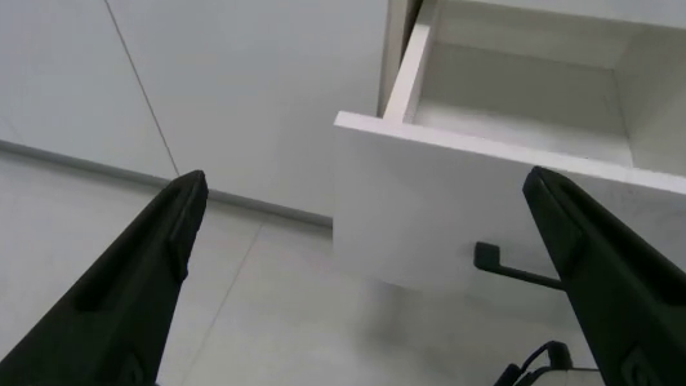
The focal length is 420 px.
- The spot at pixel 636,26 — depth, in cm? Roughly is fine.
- I'd say 61 centimetres.
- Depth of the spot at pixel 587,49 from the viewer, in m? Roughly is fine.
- Roughly 0.65 metres.
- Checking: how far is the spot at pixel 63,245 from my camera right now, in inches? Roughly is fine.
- Maybe 33 inches.
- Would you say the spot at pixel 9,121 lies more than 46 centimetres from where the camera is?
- yes
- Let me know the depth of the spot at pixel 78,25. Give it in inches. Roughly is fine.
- Somewhere near 24 inches.
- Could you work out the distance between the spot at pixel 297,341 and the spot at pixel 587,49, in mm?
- That's roughly 663 millimetres.
